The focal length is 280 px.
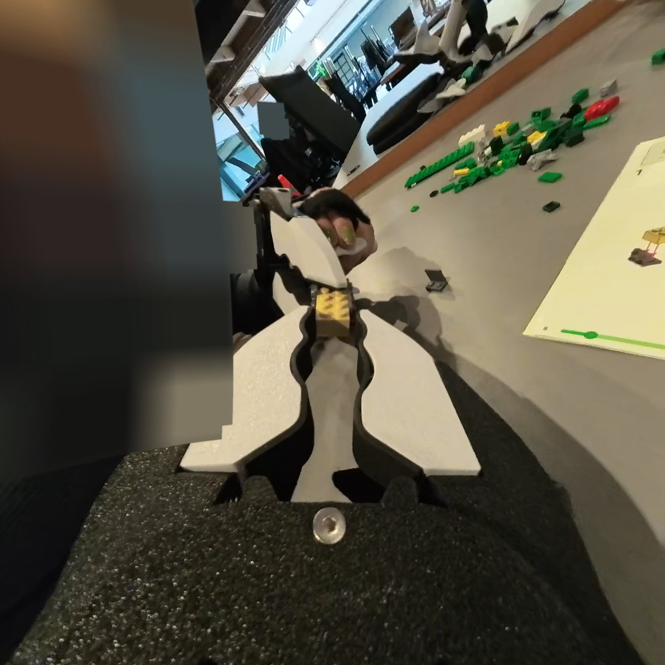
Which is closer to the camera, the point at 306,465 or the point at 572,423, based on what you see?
the point at 572,423

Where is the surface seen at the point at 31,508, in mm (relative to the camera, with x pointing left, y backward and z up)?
(214, -199, -125)

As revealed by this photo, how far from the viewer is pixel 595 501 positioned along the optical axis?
0.102m

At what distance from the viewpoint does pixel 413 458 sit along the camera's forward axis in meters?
0.065

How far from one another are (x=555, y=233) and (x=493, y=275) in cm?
4.6

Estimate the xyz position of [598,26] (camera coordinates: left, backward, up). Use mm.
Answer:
(-357, -375, 410)

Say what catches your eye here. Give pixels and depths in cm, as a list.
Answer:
- yellow brick [333, 315]: 13.1 cm
- open instruction booklet [612, 269]: 15.2 cm
- grey table [468, 251]: 24.0 cm

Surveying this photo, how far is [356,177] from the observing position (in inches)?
22.30

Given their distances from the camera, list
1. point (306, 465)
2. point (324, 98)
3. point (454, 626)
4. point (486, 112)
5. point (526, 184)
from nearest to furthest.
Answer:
point (454, 626), point (306, 465), point (526, 184), point (486, 112), point (324, 98)

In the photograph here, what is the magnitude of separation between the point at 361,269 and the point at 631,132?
244 millimetres

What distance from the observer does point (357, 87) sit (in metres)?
3.947

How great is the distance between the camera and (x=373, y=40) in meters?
3.778

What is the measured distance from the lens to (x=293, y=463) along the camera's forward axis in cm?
7.3

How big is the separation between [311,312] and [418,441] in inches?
2.86

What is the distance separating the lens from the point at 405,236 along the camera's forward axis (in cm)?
33.3

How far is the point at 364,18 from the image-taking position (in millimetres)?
4694

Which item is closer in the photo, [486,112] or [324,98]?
[486,112]
